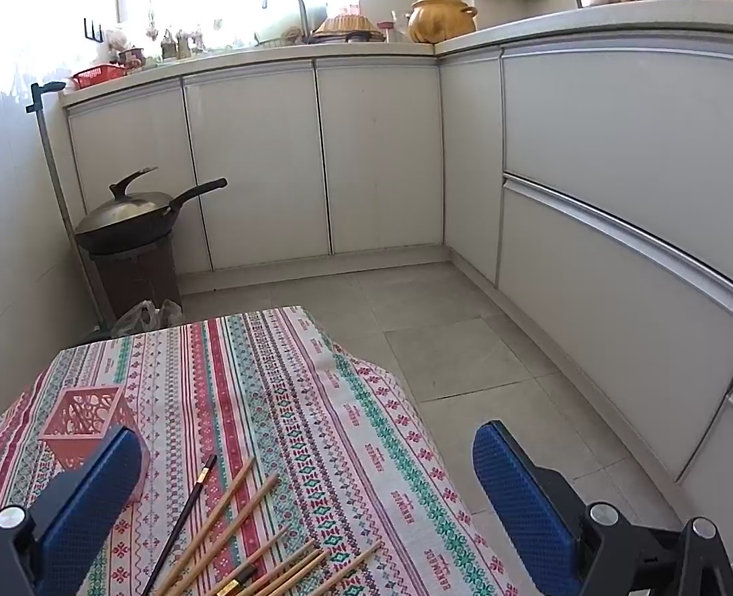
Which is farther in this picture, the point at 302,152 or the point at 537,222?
the point at 302,152

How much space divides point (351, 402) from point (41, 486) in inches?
15.33

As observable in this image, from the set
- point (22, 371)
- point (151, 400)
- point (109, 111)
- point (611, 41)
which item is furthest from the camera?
point (109, 111)

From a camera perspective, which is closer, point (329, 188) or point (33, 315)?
point (33, 315)

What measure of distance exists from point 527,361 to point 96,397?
3.046 feet

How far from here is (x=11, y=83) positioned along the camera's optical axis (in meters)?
0.66

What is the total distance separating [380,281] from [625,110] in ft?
3.24

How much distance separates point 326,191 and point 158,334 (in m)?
0.82

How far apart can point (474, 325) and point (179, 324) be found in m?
0.82

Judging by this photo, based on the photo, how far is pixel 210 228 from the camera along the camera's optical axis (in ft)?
4.15

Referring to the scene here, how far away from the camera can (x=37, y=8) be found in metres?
0.70

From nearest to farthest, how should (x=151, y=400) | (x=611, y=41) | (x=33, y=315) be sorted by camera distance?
(x=151, y=400)
(x=611, y=41)
(x=33, y=315)

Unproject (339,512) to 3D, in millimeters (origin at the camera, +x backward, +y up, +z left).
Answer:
(-341, -194, 20)

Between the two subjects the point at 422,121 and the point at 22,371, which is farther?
the point at 422,121

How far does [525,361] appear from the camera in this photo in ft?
3.21

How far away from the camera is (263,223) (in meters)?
1.30

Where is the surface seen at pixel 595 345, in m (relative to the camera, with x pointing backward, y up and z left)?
(-0.738, -0.089, -0.464)

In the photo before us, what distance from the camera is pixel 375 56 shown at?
1.14 meters

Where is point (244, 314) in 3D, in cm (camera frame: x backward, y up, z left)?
(-66.7, -2.7, 20.1)

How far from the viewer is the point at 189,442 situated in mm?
414

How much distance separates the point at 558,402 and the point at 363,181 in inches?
34.96

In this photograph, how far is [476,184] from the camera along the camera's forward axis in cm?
115.6

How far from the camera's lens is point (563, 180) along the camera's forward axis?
0.76 meters
